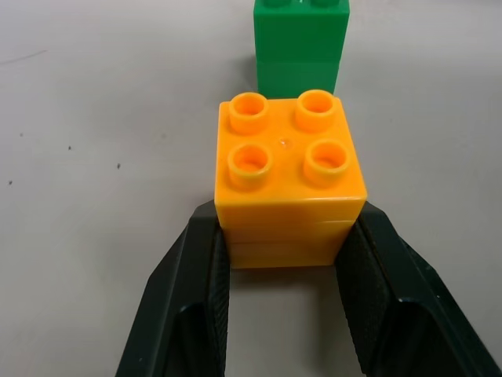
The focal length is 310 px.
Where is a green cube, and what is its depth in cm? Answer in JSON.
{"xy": [301, 39], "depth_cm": 10.5}
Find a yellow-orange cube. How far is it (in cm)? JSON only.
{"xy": [289, 184], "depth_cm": 6.9}
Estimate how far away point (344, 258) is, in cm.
8.2
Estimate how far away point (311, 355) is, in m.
0.08
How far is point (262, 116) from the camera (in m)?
0.07
